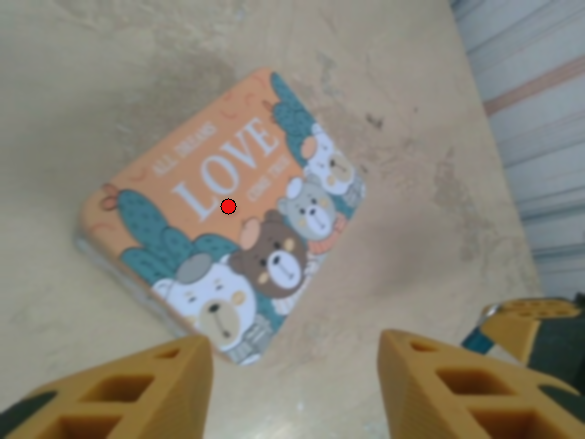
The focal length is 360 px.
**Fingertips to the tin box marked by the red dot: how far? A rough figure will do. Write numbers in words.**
Fourteen centimetres

